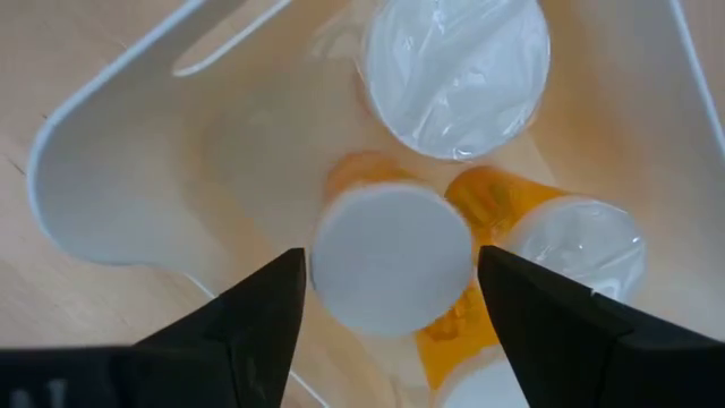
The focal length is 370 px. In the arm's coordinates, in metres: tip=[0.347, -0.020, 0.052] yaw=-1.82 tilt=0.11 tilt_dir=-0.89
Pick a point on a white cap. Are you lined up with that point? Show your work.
White cap: pixel (391, 251)
Spot straight below the gripper: (397, 265)
Offset right in the image ≈ -0.003 m
Offset up in the image ≈ 0.009 m
Image right, in the arm's axes = (cos(yaw), sin(yaw)) = (cos(-1.82), sin(-1.82)) = (-0.247, -0.969)
Image up, in the arm's axes = (-sin(yaw), cos(yaw)) = (0.969, -0.247)
Move = offset right × image right + offset up × image up = -0.003 × (-0.247, -0.969) + 0.009 × (0.969, -0.247) = (0.009, 0.001) m
New position = tip + move = (0.347, -0.020) + (0.009, 0.001) = (0.356, -0.019) m
Length of the move = √(0.009² + 0.001²) = 0.009 m
Lined up (within 0.02 m)? 0.009 < 0.02, so yes
